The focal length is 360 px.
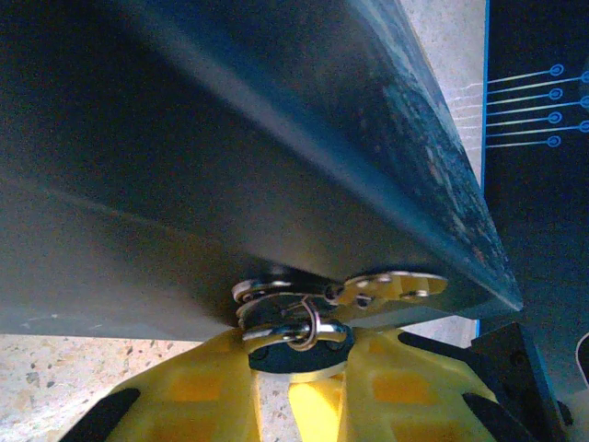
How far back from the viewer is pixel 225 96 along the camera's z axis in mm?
31

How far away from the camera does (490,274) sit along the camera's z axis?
8.7cm

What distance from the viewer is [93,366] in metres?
0.125

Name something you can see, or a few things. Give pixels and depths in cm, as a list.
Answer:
- padlock (306, 334): 7.6 cm

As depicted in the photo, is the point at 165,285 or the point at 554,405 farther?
the point at 554,405

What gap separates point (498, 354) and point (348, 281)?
12.3 cm

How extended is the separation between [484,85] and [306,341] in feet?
2.198

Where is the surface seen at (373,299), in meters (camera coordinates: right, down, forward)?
(0.017, 0.017, 0.075)

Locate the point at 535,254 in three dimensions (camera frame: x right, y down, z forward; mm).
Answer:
(390, 55, 575)

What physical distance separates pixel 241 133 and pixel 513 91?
699 mm

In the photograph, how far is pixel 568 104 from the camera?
21.50 inches

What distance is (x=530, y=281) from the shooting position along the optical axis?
1.898 feet

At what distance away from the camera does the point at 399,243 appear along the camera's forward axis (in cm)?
6.0

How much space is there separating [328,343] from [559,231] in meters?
0.622

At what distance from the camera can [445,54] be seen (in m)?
0.409

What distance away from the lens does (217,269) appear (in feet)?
0.216

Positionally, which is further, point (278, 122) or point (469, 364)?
point (469, 364)

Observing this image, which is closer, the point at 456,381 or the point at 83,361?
the point at 456,381
